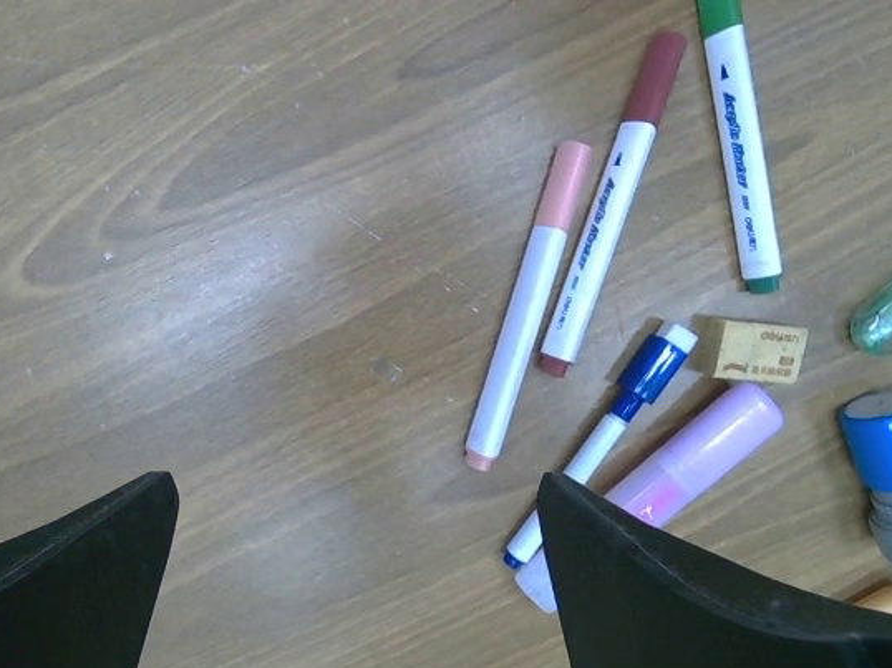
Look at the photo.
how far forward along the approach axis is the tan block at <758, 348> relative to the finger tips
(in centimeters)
Looks like 8.8 centimeters.
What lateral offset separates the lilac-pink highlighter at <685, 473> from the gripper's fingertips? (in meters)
0.121 meters right, more or less.
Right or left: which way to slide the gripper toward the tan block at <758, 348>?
Right.
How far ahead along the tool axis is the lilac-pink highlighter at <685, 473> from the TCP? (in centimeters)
About 5.5 centimeters along the axis.
